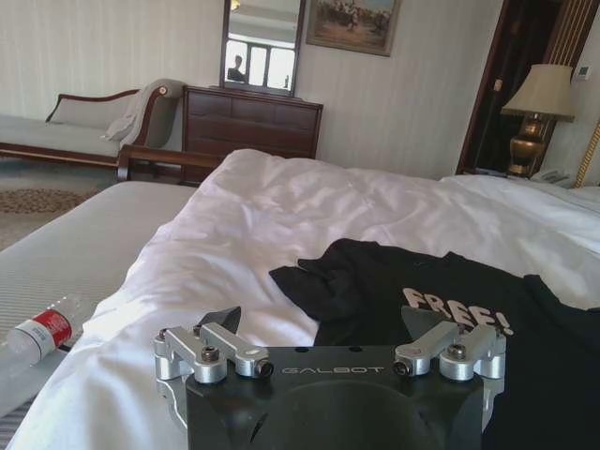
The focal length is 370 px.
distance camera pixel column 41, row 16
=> 308.5 centimetres
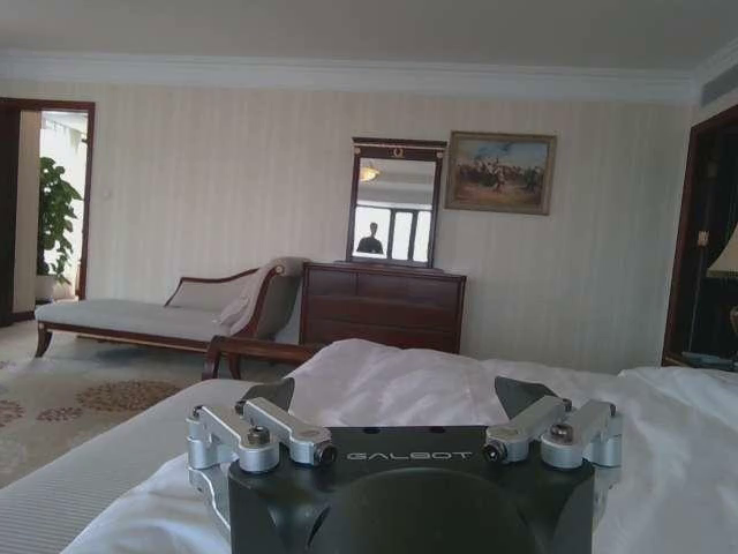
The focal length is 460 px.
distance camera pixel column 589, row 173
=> 340.9 centimetres
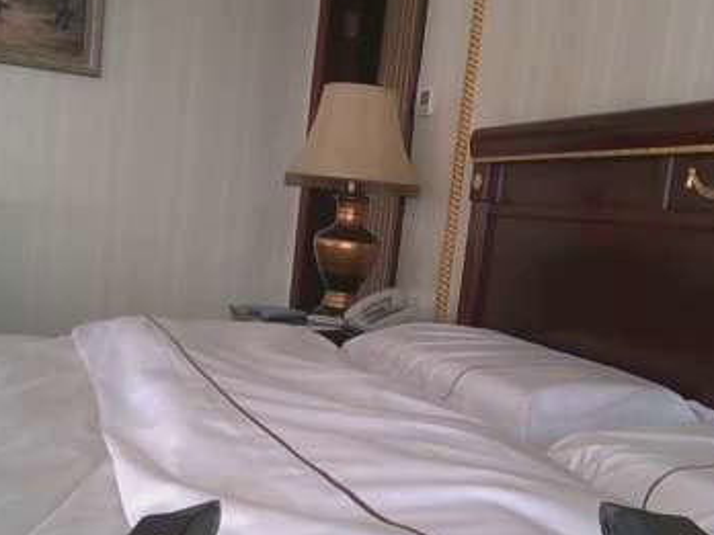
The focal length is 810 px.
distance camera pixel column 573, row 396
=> 128.7 centimetres
